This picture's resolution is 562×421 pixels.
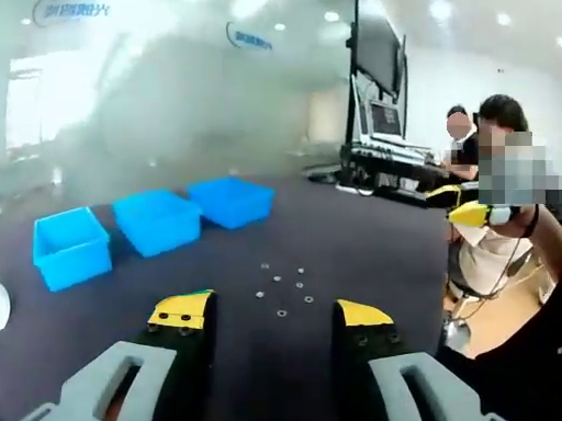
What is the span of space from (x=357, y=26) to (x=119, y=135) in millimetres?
771

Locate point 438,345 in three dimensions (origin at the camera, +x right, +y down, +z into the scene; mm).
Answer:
(166, 146, 173)

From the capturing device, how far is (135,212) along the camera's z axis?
39.7 centimetres

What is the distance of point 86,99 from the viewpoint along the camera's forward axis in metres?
0.37

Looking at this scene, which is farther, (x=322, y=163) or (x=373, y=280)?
(x=322, y=163)

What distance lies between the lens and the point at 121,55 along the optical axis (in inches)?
15.37

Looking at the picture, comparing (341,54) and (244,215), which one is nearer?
(244,215)

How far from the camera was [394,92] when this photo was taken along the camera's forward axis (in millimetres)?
997

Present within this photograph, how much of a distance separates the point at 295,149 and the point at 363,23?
2.170 ft

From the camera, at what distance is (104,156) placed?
1.514 feet

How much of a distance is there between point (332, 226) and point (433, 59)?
11.826 ft

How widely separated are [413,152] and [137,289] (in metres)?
0.84

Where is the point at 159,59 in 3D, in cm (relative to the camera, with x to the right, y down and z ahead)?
(-33.6, -41.3, 48.1)

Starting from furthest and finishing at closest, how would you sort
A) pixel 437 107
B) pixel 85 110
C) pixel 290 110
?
pixel 437 107, pixel 290 110, pixel 85 110

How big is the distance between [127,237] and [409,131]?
368.9 centimetres

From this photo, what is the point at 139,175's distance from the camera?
562 mm

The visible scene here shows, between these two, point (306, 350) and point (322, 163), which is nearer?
point (306, 350)

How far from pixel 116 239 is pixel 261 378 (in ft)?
1.10

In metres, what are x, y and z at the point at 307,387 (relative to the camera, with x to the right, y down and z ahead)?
(0.023, 0.145, 0.149)

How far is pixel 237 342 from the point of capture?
0.628 feet

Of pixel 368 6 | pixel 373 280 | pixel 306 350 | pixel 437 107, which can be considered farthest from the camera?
pixel 437 107

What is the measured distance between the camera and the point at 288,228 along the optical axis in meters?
0.44

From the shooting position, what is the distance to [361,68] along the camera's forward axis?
2.075 ft
